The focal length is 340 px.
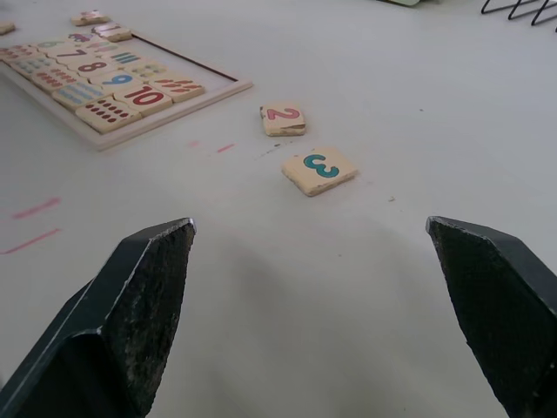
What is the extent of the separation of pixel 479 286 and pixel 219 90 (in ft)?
0.742

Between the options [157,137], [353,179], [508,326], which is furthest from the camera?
[157,137]

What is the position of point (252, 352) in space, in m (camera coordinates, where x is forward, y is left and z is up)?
(0.113, 0.008, -0.047)

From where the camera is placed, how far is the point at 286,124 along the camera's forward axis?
21.8cm

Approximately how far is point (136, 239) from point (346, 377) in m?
0.078

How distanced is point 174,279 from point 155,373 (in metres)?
0.022

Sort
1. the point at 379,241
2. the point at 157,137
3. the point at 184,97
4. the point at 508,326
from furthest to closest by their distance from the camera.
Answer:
1. the point at 184,97
2. the point at 157,137
3. the point at 379,241
4. the point at 508,326

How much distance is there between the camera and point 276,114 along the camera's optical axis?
228mm

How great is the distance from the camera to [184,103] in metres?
0.238

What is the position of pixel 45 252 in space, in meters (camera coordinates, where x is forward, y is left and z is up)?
(0.142, 0.097, -0.018)

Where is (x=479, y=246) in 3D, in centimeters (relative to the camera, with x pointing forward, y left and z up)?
(7.7, -4.6, -0.8)

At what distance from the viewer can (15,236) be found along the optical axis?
14.8 cm

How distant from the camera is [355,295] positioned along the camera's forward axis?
13.0 centimetres

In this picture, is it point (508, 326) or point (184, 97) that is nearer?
point (508, 326)

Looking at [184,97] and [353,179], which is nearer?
[353,179]

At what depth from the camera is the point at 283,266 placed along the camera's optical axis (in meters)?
0.140

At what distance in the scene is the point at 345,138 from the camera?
216 millimetres

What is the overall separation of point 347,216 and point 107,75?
0.221 m

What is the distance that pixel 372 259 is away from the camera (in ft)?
0.473

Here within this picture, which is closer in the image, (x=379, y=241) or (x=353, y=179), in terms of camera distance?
(x=379, y=241)

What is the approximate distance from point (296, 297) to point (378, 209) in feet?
0.216

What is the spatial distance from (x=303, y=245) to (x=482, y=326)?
82 mm

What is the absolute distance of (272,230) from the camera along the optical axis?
0.510ft
